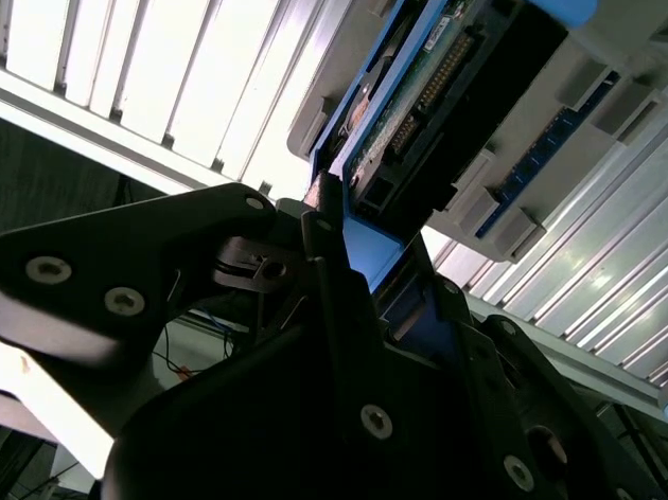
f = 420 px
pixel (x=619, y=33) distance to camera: 14 cm
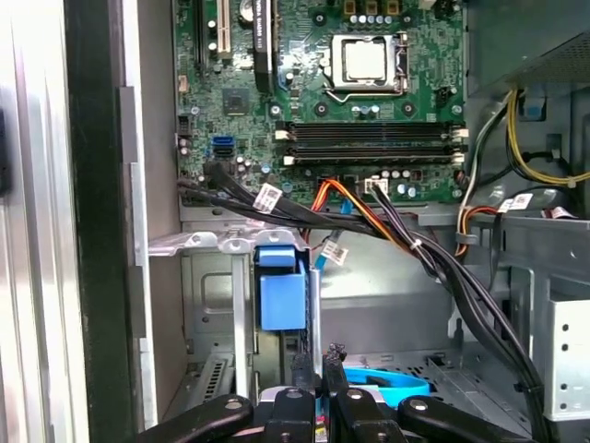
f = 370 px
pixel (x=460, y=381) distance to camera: 31 cm
